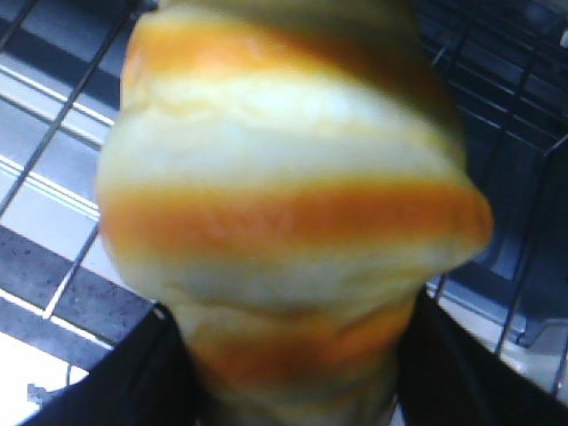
Let me check the distance from the point at 494,356 to the point at 505,177.
A. 7.5 centimetres
B. 15.7 centimetres
C. 3.6 centimetres
Answer:
B
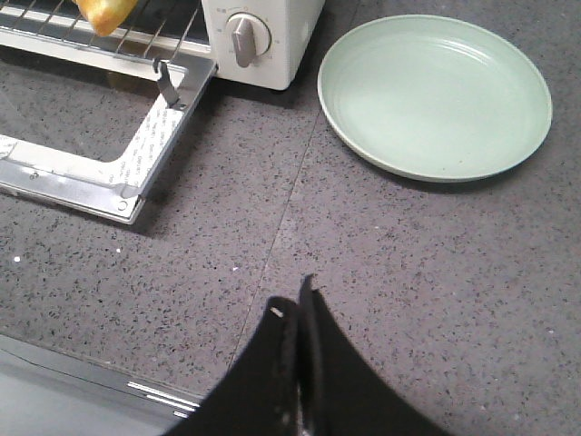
Let me check the distance from the point at 264,227 to the point at 327,129.
A. 11.4 centimetres
B. 3.8 centimetres
C. 6.6 centimetres
Answer:
A
